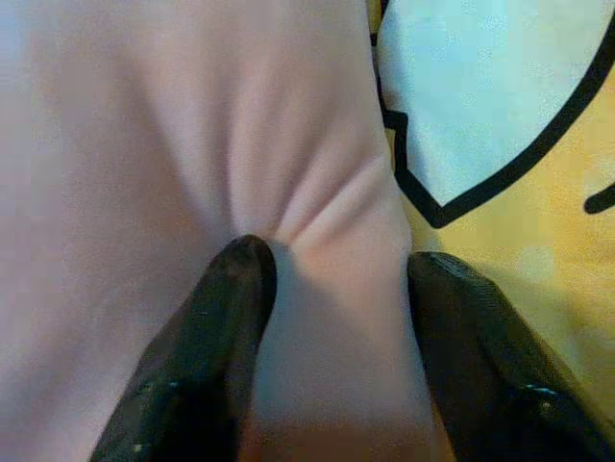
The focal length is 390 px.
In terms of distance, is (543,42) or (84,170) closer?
(84,170)

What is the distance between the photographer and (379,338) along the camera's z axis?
0.307 ft

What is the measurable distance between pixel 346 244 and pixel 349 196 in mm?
14

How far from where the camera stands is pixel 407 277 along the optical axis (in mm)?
104

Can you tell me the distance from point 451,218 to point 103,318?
0.093m

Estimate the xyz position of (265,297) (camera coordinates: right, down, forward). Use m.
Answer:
(-0.010, 0.017, 0.095)

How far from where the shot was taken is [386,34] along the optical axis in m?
0.129

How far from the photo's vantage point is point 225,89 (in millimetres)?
97

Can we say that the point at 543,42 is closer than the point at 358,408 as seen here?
No

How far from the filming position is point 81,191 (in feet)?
0.284

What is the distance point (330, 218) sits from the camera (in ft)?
0.344

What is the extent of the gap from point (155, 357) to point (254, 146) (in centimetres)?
5.6

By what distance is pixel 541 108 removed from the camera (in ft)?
0.361

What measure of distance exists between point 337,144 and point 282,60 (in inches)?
1.03

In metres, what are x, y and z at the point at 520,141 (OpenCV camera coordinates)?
(0.061, -0.025, 0.112)

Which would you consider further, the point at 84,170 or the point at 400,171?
the point at 400,171

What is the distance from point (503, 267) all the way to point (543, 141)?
1.47 inches

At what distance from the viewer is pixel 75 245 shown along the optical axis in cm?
8.5

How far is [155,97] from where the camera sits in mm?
93

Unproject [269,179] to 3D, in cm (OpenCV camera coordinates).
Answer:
(-1.0, -1.3, 10.3)

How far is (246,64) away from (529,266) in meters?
0.090
